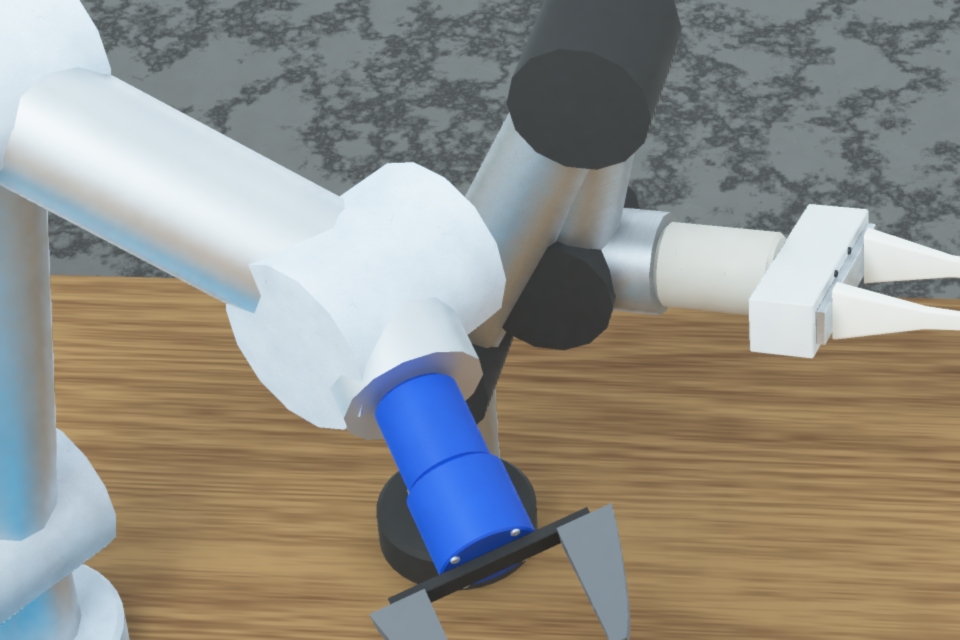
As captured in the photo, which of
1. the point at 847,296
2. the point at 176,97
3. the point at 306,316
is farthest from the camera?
the point at 176,97

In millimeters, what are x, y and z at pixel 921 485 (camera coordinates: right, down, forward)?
(318, 119, 1859)

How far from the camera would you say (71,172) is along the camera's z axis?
1.37 m

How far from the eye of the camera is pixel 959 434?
189.7cm

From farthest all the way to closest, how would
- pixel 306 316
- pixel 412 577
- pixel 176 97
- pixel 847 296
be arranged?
1. pixel 176 97
2. pixel 412 577
3. pixel 847 296
4. pixel 306 316

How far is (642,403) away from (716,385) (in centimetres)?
5.9

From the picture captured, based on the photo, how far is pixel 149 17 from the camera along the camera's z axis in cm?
406.2

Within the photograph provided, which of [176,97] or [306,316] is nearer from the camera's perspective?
[306,316]

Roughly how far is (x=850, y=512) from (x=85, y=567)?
0.54 metres

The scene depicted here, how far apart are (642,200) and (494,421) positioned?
1.91m

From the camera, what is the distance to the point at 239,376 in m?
1.99

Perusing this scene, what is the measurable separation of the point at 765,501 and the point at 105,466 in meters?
0.49

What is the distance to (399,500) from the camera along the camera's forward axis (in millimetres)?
1826

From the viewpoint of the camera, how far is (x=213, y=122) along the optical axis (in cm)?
383.7

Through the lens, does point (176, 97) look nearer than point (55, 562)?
No

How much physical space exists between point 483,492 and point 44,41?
1.097ft

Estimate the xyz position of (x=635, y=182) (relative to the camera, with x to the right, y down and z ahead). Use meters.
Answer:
(0.221, -0.196, 3.670)

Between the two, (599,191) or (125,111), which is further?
(599,191)

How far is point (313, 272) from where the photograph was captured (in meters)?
1.36

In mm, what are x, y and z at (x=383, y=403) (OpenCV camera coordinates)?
(-51, 44, 1372)

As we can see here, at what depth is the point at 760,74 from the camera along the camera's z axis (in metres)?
3.85

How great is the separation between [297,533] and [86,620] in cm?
17.8

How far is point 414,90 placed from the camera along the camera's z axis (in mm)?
3872
